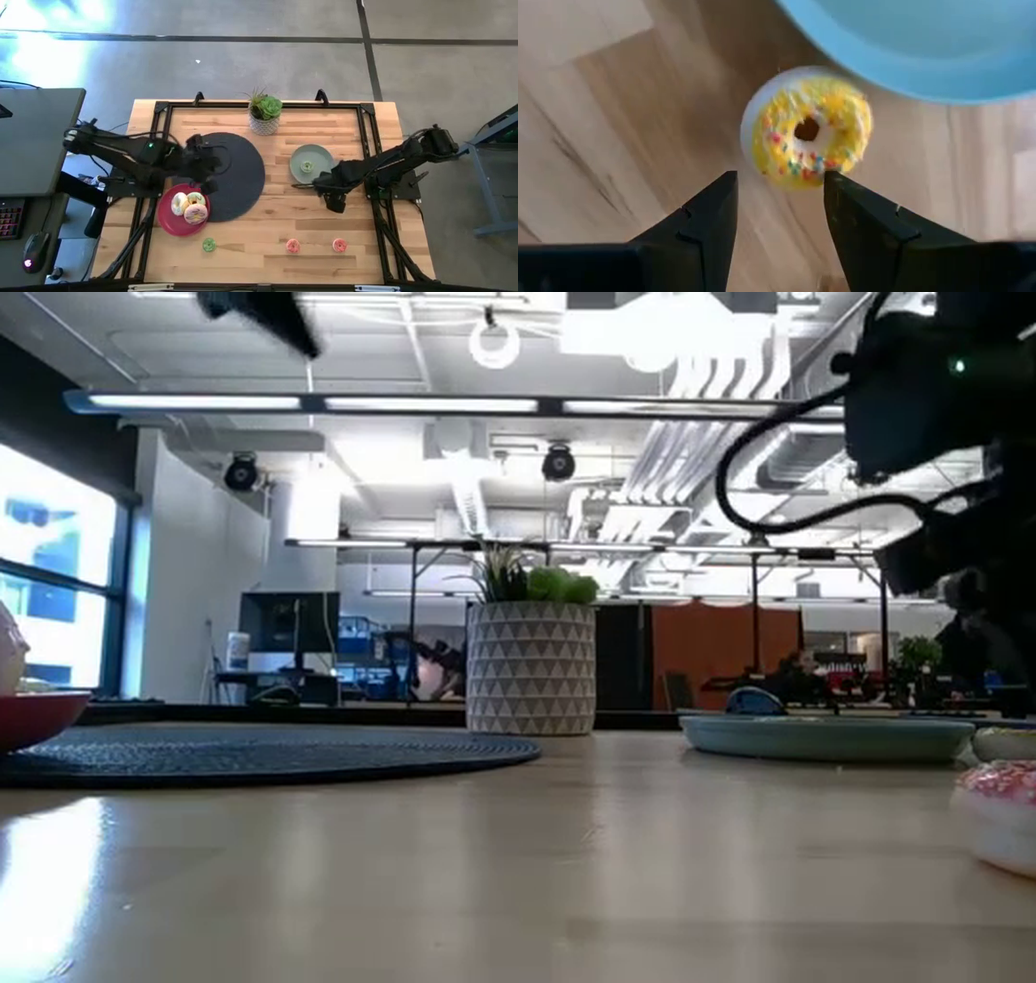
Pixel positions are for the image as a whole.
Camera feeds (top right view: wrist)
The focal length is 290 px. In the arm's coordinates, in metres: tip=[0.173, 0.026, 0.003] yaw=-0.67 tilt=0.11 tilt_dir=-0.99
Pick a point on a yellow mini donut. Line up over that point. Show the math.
Yellow mini donut: at (807, 134)
Going straight down, the gripper lands at: (784, 182)
Gap right in the image ≈ 0.010 m
Gap up in the image ≈ 0.017 m
Image right, in the arm's axes = (cos(yaw), sin(yaw)) = (cos(-0.67), sin(-0.67)) = (0.784, -0.621)
Image up, in the arm's axes = (-sin(yaw), cos(yaw)) = (0.621, 0.784)
Move = gap right × image right + gap up × image up = 0.010 × (0.784, -0.621) + 0.017 × (0.621, 0.784) = (0.018, 0.007) m
Goal = tip + move = (0.173, 0.026) + (0.018, 0.007) = (0.191, 0.033) m
Distance to move = √(0.018² + 0.007²) = 0.019 m
Lined up to begin with (within 0.02 m)? 0.019 < 0.02, so yes
